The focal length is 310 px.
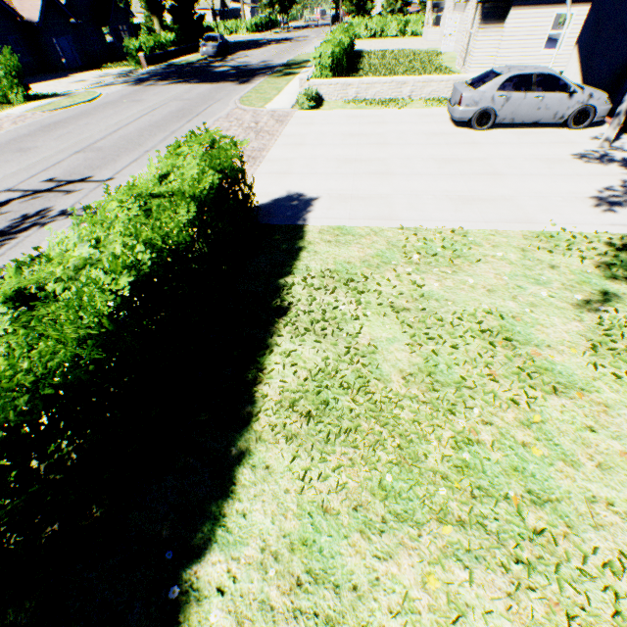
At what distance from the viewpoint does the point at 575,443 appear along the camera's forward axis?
332 cm

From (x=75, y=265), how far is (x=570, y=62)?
17.2 meters

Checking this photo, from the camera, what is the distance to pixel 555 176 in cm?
796

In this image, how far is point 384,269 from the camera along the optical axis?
18.3 feet

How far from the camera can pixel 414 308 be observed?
487 centimetres

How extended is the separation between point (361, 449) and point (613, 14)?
16874 millimetres

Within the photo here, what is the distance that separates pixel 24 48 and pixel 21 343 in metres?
40.0

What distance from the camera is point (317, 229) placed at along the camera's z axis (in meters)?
6.67

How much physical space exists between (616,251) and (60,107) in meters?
23.9

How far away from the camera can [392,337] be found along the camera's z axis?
446 centimetres

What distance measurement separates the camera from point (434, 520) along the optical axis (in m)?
2.89

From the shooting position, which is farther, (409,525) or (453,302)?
(453,302)

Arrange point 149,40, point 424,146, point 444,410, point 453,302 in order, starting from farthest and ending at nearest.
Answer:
point 149,40, point 424,146, point 453,302, point 444,410

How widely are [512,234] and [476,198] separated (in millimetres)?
1597

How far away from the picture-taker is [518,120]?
10469mm

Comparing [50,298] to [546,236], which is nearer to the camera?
[50,298]

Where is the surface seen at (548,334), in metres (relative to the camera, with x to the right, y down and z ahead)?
(3.28, 0.29, 4.38)

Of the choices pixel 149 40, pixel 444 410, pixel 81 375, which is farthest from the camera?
pixel 149 40

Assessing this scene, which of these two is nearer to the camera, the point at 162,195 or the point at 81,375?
the point at 81,375

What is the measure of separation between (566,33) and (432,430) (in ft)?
76.3

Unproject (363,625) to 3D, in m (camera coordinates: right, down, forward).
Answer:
(0.39, 2.41, 2.43)

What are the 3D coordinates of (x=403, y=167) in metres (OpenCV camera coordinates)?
(2.54, -4.14, 8.87)

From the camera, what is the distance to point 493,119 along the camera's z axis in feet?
34.5
